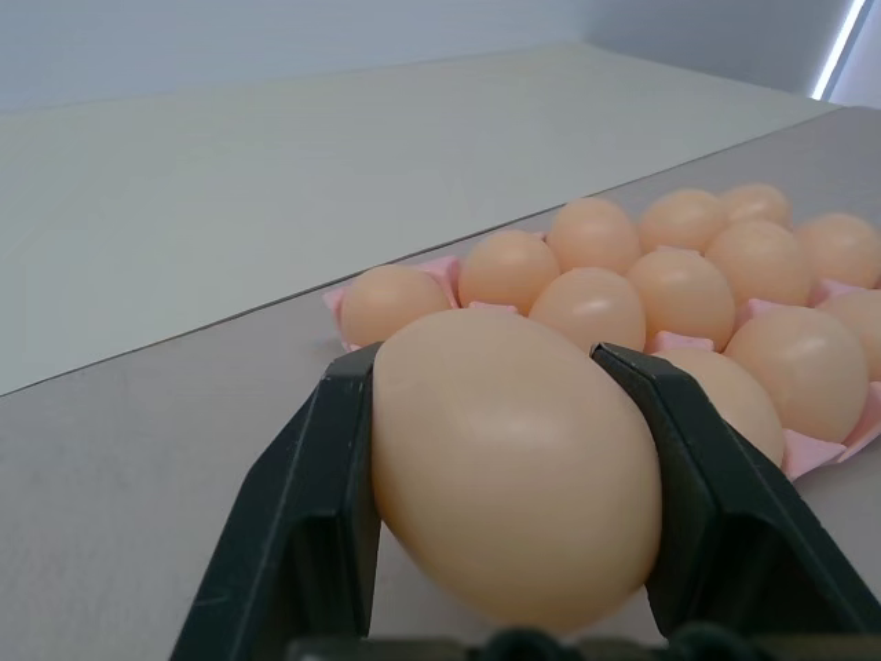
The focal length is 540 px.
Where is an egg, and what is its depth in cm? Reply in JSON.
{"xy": [800, 351], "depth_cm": 15.4}
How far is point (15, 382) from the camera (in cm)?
19.3
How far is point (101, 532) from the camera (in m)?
0.147
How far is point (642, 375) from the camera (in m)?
0.082
